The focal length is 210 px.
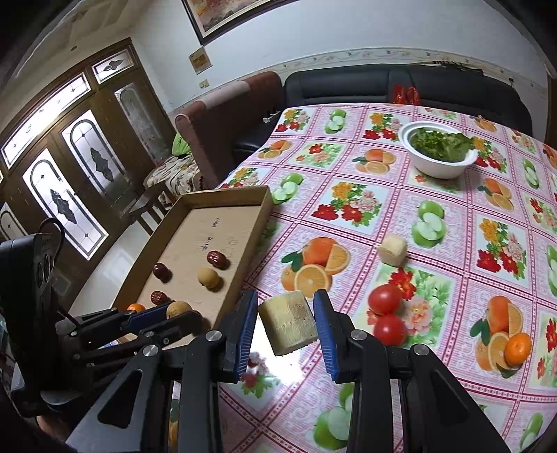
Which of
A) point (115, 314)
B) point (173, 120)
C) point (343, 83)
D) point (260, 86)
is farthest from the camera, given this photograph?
point (173, 120)

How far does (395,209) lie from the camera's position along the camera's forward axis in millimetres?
274

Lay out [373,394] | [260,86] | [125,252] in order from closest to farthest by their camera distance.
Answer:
1. [373,394]
2. [260,86]
3. [125,252]

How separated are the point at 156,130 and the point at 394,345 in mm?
3558

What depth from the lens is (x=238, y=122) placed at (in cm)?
136.6

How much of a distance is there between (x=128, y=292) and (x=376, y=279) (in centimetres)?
37.2

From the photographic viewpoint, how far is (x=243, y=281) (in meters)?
0.267

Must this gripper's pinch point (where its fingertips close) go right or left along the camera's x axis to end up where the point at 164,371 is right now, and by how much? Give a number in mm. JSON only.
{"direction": "left", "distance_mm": 48}

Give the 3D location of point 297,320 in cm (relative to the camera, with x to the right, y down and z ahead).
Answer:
(0.7, 4.5, 11.2)

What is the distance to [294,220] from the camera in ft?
1.062

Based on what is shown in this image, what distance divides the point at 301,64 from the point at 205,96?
86.1 centimetres

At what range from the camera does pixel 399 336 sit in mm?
153

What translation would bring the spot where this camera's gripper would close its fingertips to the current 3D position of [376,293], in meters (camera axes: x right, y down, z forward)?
(0.087, 0.015, 0.059)

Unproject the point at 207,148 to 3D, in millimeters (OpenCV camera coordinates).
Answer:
(-506, -597, 1259)

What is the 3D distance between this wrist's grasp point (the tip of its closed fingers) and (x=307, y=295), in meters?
0.113

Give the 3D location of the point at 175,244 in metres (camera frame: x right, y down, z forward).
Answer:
(-0.201, 0.008, 0.359)

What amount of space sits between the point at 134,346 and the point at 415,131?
18.94 inches

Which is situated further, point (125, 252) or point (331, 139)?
point (125, 252)

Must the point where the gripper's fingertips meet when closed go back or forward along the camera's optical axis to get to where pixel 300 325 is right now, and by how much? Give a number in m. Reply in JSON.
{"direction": "back", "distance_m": 0.018}

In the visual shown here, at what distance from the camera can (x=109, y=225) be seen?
2247 mm

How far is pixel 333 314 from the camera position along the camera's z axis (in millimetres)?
95

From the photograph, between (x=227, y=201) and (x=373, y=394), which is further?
(x=227, y=201)

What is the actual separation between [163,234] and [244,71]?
81.96 inches

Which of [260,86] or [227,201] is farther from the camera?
[260,86]

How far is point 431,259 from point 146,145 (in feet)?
11.316

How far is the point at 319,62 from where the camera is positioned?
4.165 feet

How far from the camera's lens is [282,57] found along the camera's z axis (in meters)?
1.354
